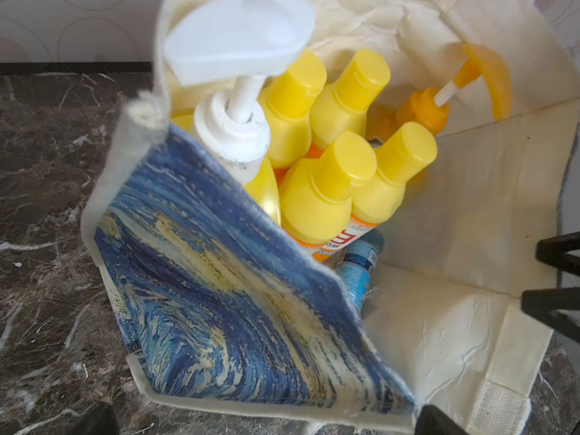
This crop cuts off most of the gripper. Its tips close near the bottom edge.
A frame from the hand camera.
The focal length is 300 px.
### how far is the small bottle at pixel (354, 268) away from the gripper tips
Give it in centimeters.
29.8 cm

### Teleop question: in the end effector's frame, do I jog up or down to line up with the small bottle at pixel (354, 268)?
Down

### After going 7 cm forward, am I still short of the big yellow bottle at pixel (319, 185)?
Yes

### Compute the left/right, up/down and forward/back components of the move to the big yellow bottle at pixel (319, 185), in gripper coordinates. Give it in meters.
0.030 m right, 0.043 m up, 0.105 m forward

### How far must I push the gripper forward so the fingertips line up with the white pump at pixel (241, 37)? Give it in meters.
0.041 m

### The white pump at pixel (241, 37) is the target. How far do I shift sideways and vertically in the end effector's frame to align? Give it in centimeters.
0.7 cm left, 10.1 cm up

